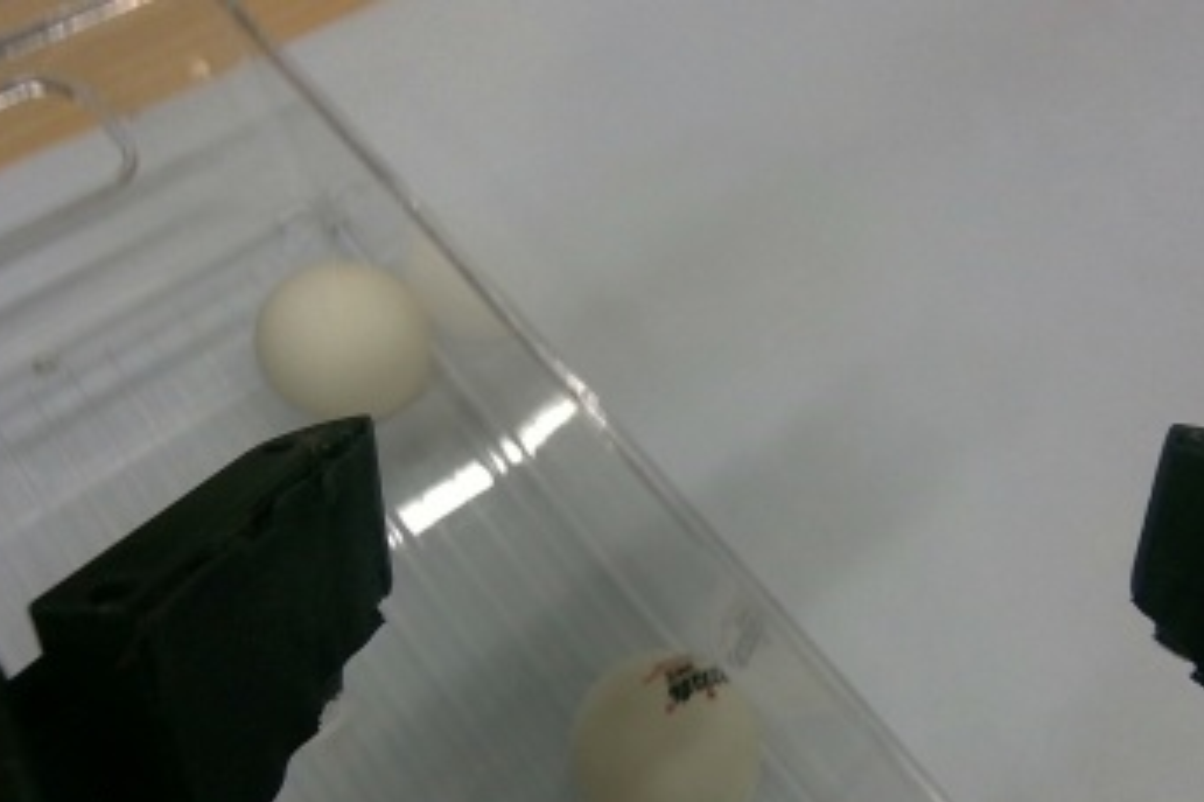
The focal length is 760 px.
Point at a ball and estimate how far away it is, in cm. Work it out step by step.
Location: (666, 740)
Edge pixels: (575, 745), (761, 745)
Apparent size = 761 - 575 = 186 px
Physical size ≈ 3.7 cm
Depth = focal length * physical size / apparent size = 760 * 3.7 / 186 = 15.1 cm
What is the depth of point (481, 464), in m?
0.20
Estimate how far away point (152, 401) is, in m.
0.20
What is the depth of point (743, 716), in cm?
15.2
